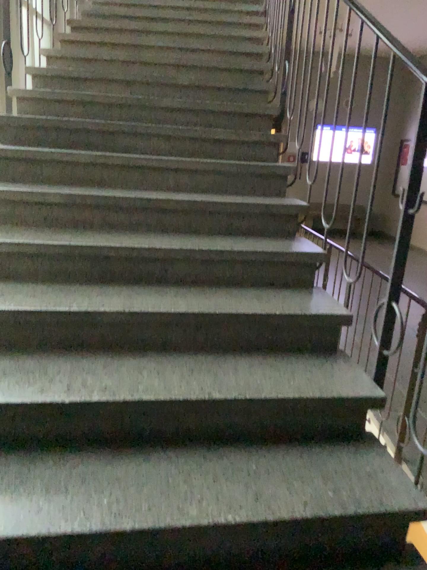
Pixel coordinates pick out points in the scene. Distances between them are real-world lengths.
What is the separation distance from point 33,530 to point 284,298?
113 cm

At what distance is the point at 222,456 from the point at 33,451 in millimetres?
541

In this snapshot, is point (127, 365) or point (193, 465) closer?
point (193, 465)

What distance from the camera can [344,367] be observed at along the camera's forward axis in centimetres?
168

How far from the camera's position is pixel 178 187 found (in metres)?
2.35

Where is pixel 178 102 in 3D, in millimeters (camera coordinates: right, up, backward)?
(-222, 1124, -3006)

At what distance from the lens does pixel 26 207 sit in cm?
208

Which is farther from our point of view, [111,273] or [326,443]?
[111,273]

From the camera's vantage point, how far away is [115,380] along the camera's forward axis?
4.68 feet

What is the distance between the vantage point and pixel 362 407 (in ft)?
4.77

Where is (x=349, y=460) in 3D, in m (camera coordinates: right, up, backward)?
(0.41, -0.54, -1.40)

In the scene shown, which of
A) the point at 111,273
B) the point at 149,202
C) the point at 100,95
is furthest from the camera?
the point at 100,95

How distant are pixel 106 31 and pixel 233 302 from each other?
120 inches

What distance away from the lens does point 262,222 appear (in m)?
2.23

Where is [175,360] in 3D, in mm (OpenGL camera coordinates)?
(-127, -281, -1617)

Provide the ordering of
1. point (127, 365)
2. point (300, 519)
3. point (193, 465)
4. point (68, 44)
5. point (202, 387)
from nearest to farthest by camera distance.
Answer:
point (300, 519) → point (193, 465) → point (202, 387) → point (127, 365) → point (68, 44)

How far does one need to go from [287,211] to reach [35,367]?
1.34 meters

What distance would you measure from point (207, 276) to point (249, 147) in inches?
42.9

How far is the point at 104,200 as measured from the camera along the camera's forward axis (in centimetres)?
211

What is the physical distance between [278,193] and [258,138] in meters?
0.51

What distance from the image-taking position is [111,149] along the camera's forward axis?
246 centimetres

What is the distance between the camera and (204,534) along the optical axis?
1157 millimetres

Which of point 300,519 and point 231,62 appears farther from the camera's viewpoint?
point 231,62
